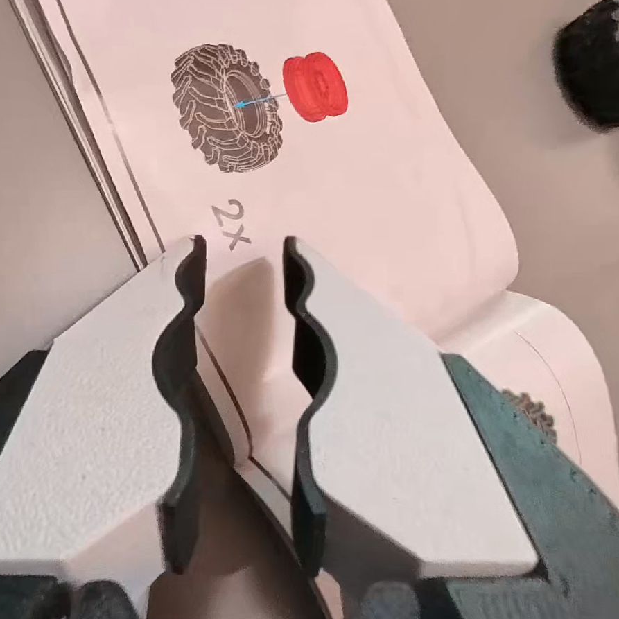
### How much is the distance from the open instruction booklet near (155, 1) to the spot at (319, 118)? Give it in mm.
61

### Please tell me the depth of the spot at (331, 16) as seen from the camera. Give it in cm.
19.3

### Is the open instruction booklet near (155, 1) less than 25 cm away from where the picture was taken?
Yes.

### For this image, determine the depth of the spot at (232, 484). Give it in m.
0.150

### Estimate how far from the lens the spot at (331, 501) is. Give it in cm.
7.1

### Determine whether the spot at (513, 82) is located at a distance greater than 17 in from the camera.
No.

